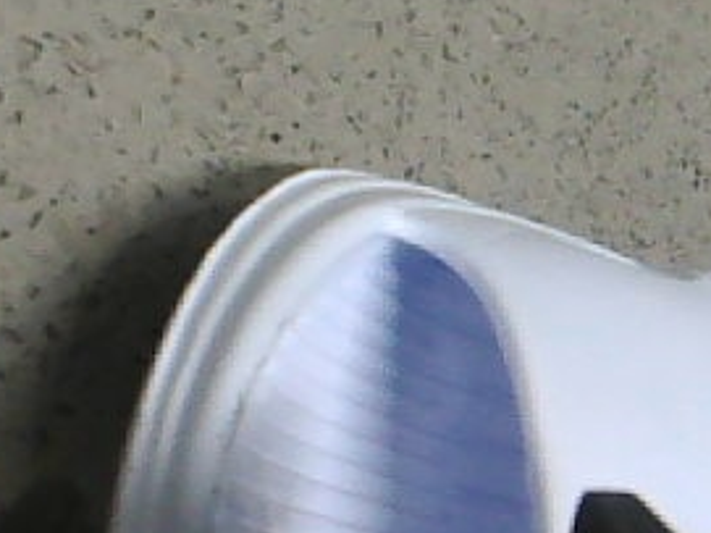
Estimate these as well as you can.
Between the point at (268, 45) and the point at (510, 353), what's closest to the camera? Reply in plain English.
The point at (510, 353) is closer to the camera.
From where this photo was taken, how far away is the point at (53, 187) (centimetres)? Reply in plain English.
Around 16.9 cm.
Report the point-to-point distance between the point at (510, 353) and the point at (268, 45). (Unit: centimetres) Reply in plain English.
About 6.7 cm, straight-line.
